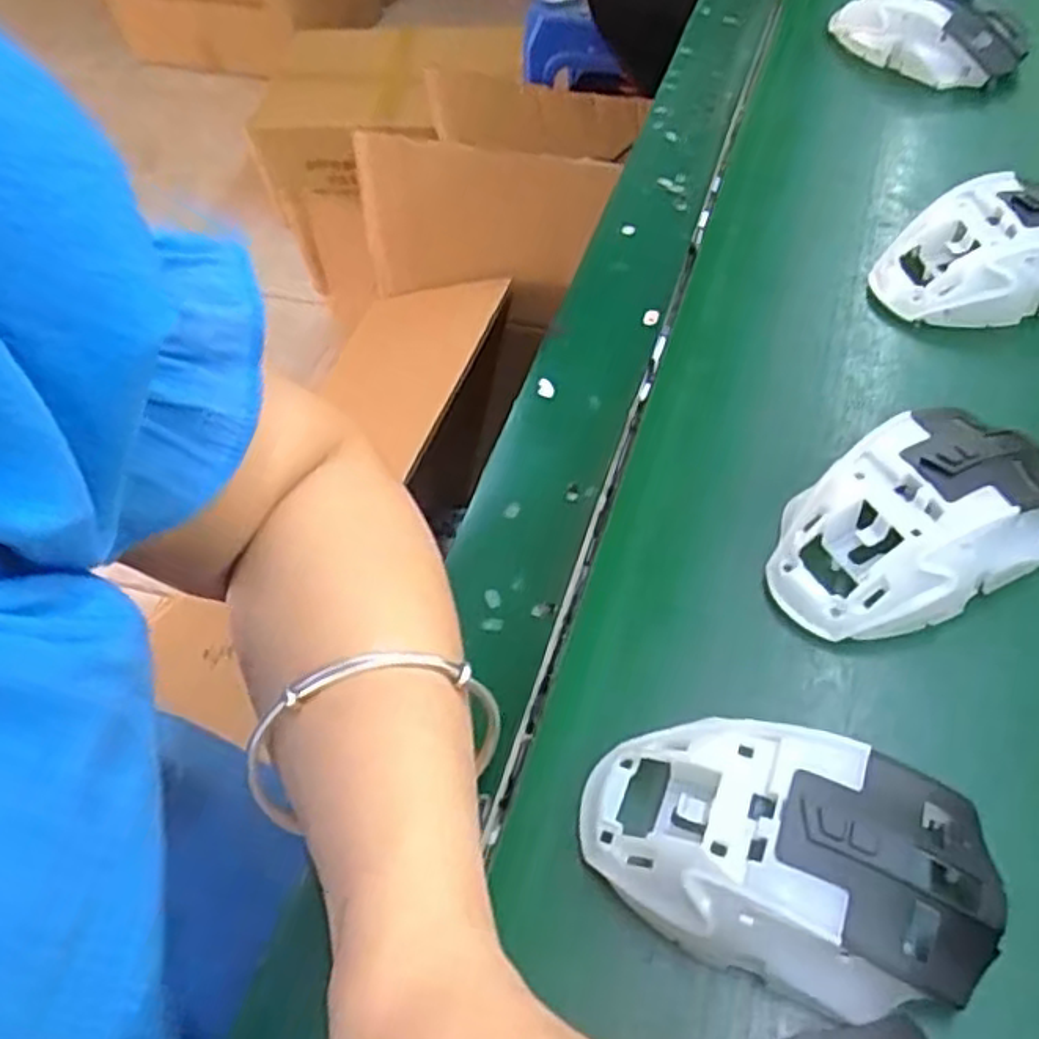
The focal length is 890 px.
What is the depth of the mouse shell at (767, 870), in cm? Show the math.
Edge pixels: (589, 773), (998, 951)
Real size ≈ 12.5 cm
Size in the image = √((998 - 589)² + (951 - 773)²) = 446 px
Depth = focal length · real size / size in the image = 890 · 12.5 / 446 = 24.9 cm
